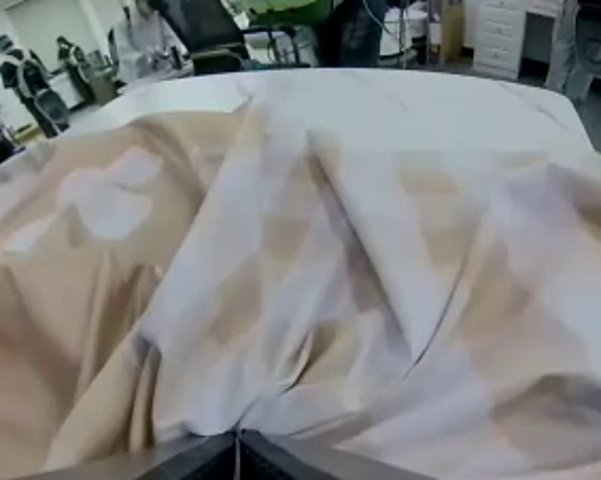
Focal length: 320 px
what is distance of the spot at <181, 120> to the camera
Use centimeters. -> 32.3 cm.
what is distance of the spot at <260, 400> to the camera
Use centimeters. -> 11.0 cm.
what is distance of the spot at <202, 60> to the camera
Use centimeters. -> 143.0 cm.
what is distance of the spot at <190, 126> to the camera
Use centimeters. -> 31.3 cm.
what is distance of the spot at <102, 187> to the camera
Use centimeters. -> 26.5 cm.
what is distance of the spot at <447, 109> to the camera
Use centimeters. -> 29.9 cm.
